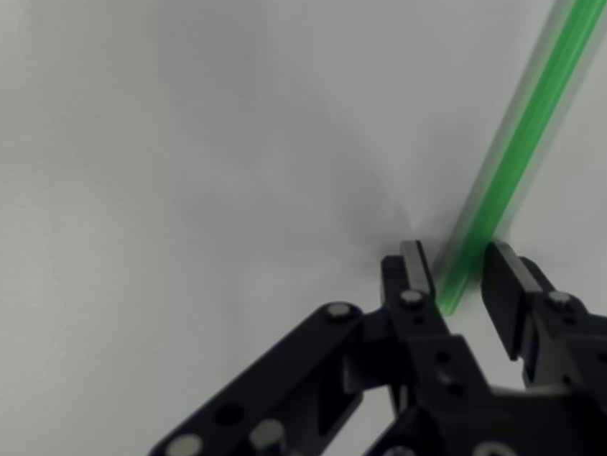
So how far away from us is the spot at (x=15, y=288) in this picture?
Answer:
About 0.206 m.
So how far away from us is the spot at (x=393, y=3) in this picture?
Answer:
About 0.136 m.
So how far away from us is the spot at (x=558, y=88) in this picture?
Answer:
About 0.135 m.
So how far away from us is the spot at (x=327, y=55) in this picture?
Answer:
About 0.145 m.
So how far away from us is the spot at (x=214, y=307) in this picture?
Answer:
About 0.190 m.
So how far away from us is the spot at (x=445, y=11) in this picture?
Answer:
About 0.133 m.
Estimate the true distance between the spot at (x=327, y=55) and the spot at (x=558, y=88).
Answer:
roughly 0.068 m
At what distance from the camera does the spot at (x=174, y=122) appear?
Answer:
0.164 m.
